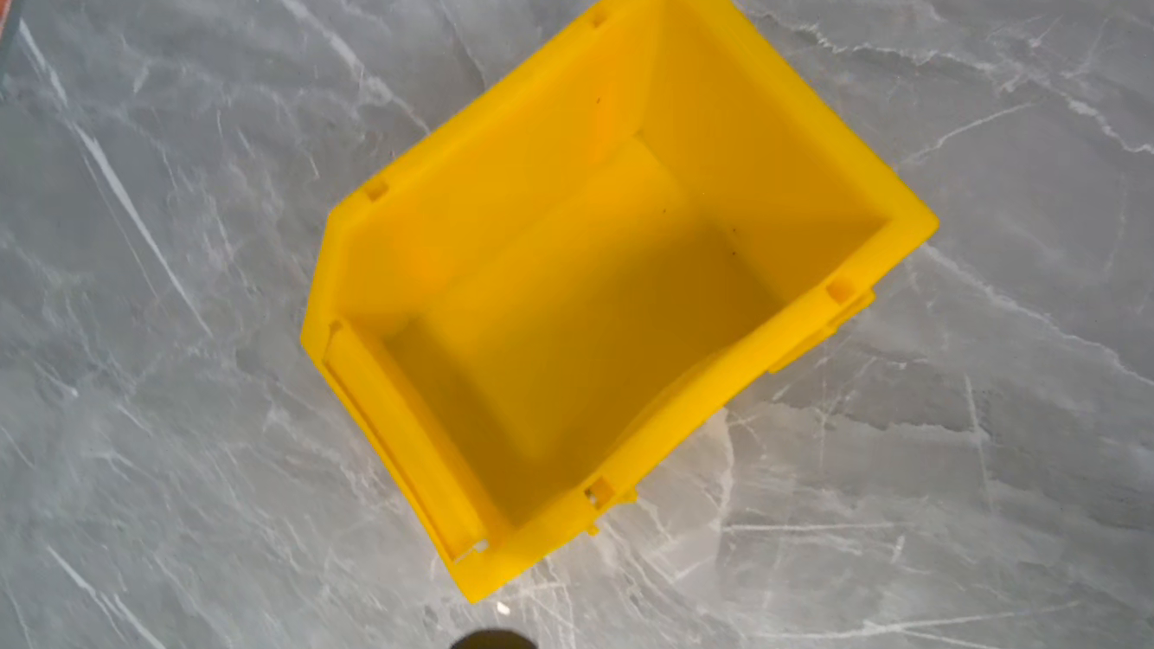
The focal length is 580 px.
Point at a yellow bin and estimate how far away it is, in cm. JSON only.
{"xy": [645, 221], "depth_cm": 25.3}
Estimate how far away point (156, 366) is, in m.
0.270
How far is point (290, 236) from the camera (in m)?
0.273
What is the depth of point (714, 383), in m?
0.165
